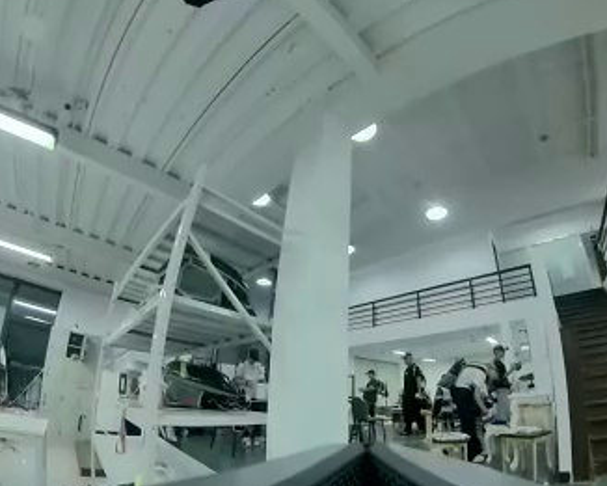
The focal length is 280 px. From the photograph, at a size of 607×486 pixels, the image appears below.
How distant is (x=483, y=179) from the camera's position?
5382 mm

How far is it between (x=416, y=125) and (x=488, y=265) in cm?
370.2

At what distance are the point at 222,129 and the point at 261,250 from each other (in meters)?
1.116

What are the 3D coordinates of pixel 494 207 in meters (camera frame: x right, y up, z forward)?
(4.357, 1.017, 5.689)

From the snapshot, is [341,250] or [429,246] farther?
[429,246]

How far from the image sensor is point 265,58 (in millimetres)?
1646

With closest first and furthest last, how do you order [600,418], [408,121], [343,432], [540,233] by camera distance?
[343,432] < [600,418] < [408,121] < [540,233]

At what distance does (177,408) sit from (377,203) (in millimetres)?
6058

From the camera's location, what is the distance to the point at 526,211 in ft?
16.833

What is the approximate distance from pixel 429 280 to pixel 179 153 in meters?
6.073

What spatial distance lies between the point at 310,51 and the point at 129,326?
1.774 metres

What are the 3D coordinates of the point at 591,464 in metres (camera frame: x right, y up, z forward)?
(2.117, -1.603, 0.969)

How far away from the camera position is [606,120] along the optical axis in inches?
132.47

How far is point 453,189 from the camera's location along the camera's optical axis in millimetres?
5759

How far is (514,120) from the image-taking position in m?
4.085

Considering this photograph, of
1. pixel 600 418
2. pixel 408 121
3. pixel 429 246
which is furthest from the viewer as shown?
pixel 429 246

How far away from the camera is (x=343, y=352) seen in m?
1.117

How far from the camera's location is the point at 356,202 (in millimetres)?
6522

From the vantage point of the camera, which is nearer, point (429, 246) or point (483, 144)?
point (483, 144)

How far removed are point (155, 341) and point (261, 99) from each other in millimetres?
1635

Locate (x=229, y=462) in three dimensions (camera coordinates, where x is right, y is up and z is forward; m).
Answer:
(-0.986, -2.436, 2.666)

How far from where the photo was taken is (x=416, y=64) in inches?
53.41

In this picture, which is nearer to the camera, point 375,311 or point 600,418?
point 600,418
